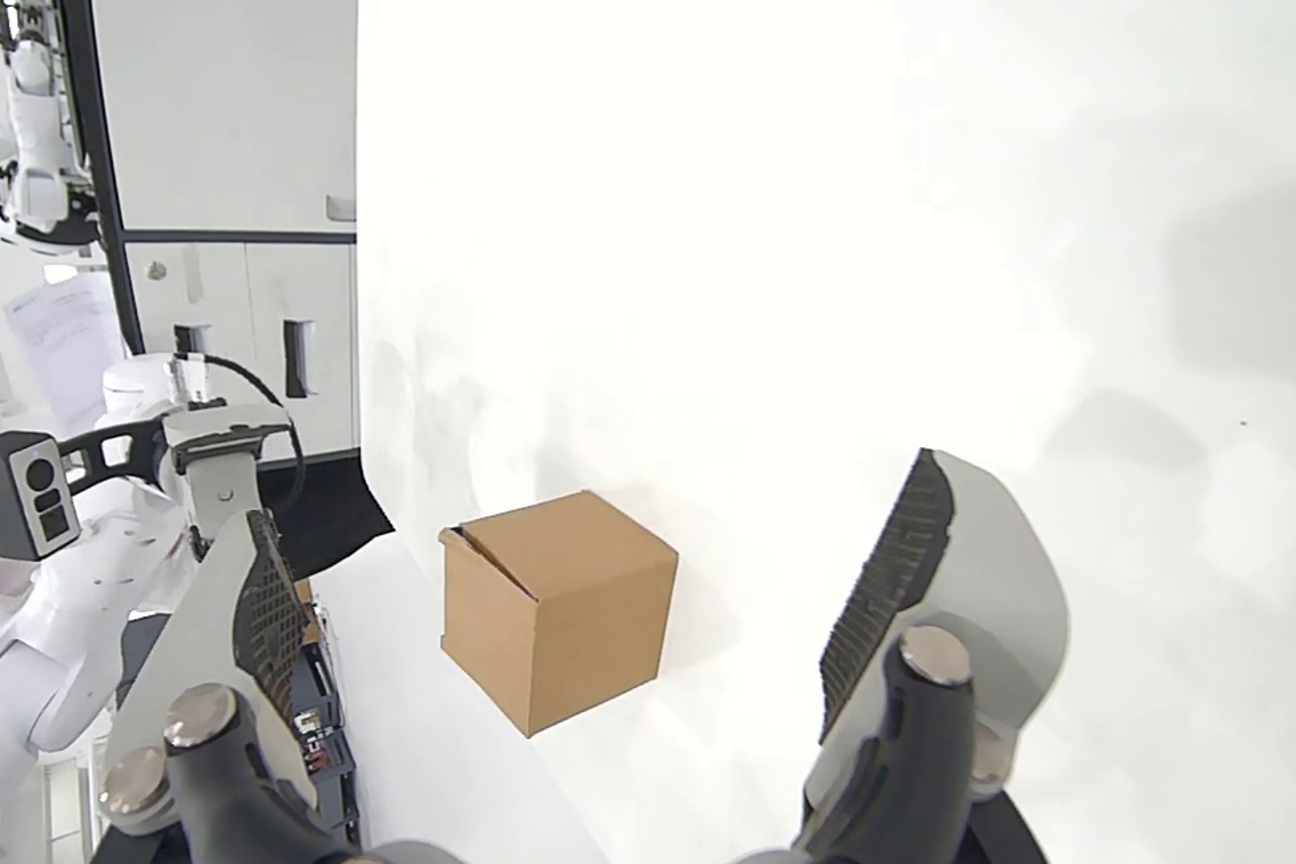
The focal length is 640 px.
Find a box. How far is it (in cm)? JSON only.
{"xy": [555, 591], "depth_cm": 27.3}
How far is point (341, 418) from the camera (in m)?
1.025
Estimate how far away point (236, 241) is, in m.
0.800
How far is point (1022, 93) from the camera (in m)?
0.159
